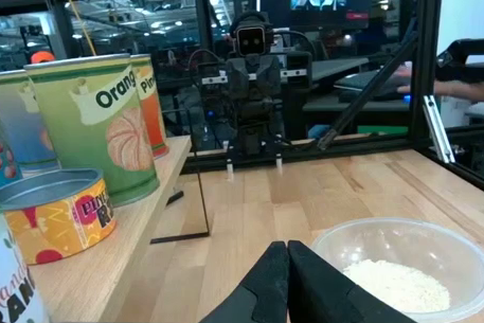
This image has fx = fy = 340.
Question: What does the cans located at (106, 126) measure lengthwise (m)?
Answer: 0.097 m

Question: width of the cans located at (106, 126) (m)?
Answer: 0.062 m

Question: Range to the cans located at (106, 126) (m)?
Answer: 0.224 m

